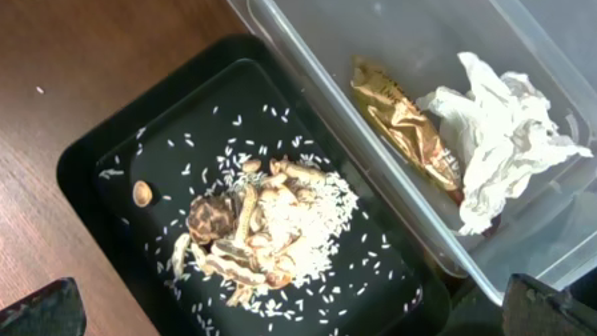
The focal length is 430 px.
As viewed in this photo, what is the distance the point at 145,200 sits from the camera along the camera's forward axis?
0.353 m

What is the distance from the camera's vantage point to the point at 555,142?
34.2cm

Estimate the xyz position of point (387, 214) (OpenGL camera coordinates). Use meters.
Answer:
(0.072, -0.037, -0.353)

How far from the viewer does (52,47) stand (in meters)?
0.363

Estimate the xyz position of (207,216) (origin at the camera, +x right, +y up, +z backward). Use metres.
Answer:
(-0.069, -0.036, -0.330)

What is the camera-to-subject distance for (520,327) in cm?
9.0

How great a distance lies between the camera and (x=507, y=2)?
355 millimetres

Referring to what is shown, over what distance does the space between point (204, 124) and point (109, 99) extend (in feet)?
0.276

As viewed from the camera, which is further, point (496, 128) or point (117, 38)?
point (117, 38)

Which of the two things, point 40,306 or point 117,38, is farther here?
point 117,38

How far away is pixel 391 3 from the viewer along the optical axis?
1.183 feet

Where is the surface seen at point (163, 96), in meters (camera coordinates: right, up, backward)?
(-0.109, 0.058, -0.348)

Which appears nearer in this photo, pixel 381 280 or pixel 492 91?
pixel 492 91

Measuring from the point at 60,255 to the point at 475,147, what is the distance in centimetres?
33.7

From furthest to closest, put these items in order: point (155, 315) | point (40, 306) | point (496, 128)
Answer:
point (155, 315), point (496, 128), point (40, 306)

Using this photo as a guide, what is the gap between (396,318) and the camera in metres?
0.355

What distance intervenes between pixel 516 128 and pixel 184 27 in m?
0.283

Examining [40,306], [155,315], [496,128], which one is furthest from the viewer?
[155,315]

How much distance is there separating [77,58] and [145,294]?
0.673 ft

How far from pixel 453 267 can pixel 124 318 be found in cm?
26.8

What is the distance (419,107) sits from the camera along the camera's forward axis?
349mm

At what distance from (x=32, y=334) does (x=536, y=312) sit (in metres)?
0.094

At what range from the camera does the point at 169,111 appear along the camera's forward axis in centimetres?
35.8
